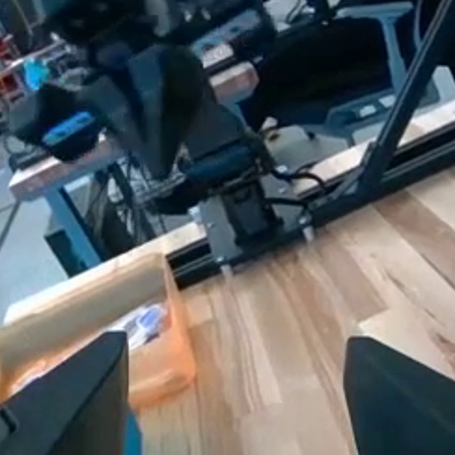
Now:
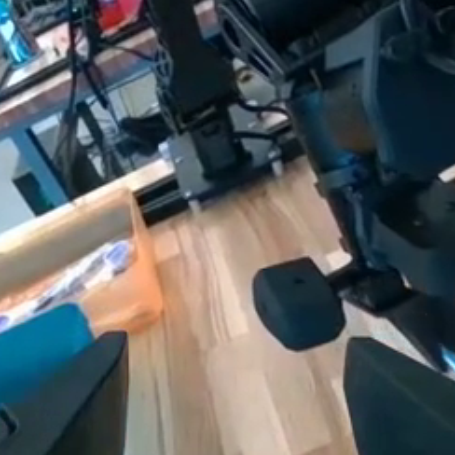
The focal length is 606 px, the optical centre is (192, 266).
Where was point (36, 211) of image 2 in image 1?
[68, 270]
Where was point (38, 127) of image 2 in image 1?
[70, 186]
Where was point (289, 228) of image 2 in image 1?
[322, 294]
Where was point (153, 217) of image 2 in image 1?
[186, 280]
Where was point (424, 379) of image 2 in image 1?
on the gripper
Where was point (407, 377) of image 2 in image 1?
on the gripper
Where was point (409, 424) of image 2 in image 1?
on the gripper
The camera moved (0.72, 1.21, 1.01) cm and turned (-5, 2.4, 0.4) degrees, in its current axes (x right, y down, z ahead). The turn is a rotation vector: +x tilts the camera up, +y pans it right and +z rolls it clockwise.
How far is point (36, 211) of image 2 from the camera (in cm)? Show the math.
Match in image 1: (68, 270)
Lens distortion: small
Without the rotation = (68, 270) rotated by (5, -2.4, -0.4) degrees = (41, 218)
Shift in y = 218 - 211 = 7 px, too small to triangulate
Depth ~ 226.6 cm
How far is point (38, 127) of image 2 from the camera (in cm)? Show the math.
Match in image 1: (70, 186)
Lens distortion: small
Without the rotation = (70, 186) rotated by (5, -2.4, -0.4) degrees = (40, 131)
Shift in y = 131 - 127 = 4 px, too small to triangulate
Depth ~ 178.8 cm
